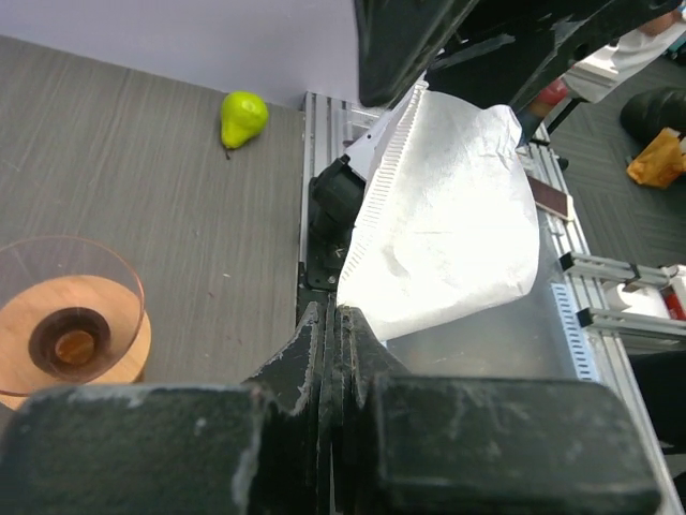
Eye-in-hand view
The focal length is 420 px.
i need the depth for the dripper at (64, 333)
Answer: 35.0 cm
Quick one: depth of the filter at (450, 225)?
Answer: 16.6 cm
From where this photo was taken, how far away is the point at (70, 240)?
Answer: 31.2 cm
